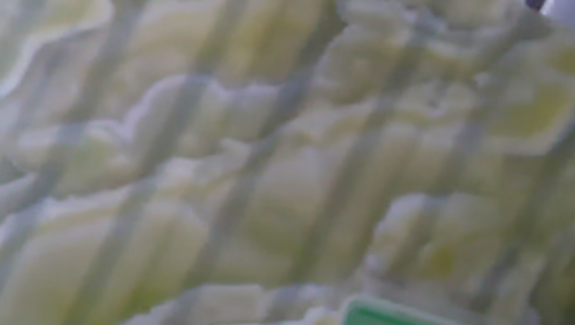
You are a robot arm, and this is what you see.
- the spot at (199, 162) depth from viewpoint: 423 millimeters
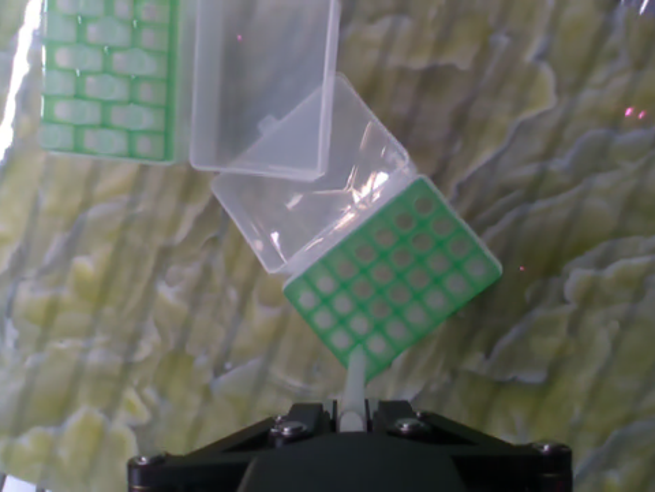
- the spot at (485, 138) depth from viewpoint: 514 millimeters
